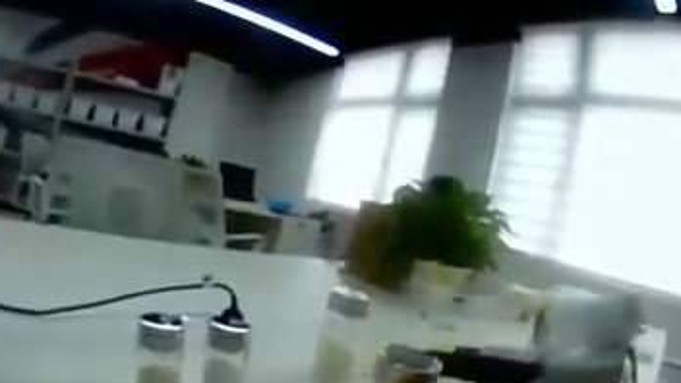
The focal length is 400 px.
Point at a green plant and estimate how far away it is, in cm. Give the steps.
Pixel: (445, 223)
Edges: (392, 228), (506, 219)
Apparent size = √((506 − 392)² + (228 − 219)²) = 114 px
Actual size ≈ 33.7 cm
Distance from the camera = focal length × actual size / apparent size = 400 × 33.7 / 114 = 118.2 cm
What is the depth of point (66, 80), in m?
3.65
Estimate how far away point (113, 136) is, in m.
4.14
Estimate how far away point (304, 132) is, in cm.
475.0
